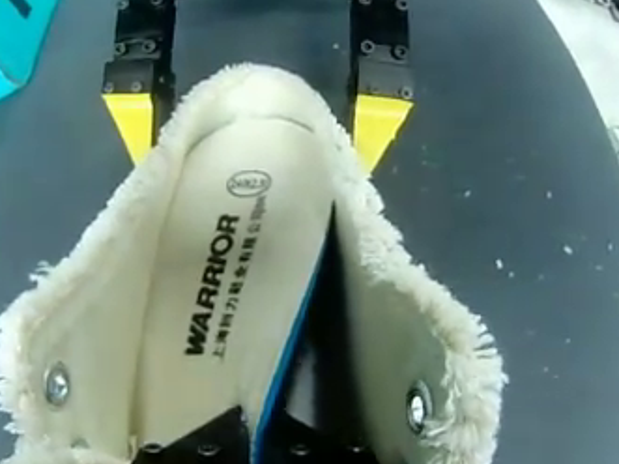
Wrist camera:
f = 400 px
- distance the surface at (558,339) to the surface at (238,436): 14.7cm.
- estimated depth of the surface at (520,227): 16.6cm.
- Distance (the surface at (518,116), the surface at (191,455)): 21.0cm.
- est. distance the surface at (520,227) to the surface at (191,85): 17.9cm.
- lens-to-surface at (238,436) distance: 8.3cm.
